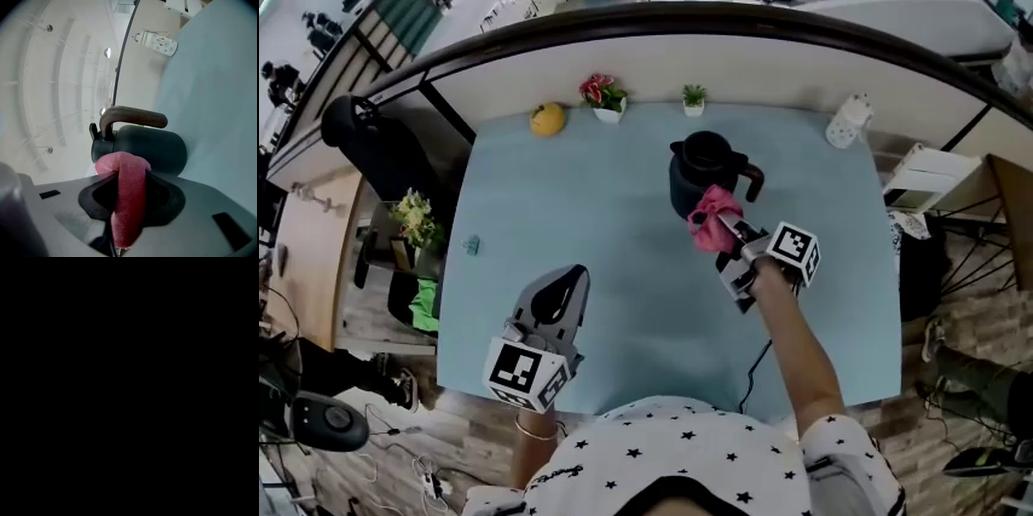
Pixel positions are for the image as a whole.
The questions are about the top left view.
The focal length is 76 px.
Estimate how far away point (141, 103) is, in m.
0.433
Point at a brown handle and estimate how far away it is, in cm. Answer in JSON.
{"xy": [135, 116], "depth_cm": 10.9}
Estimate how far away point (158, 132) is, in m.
0.164
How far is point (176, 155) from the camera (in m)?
0.143
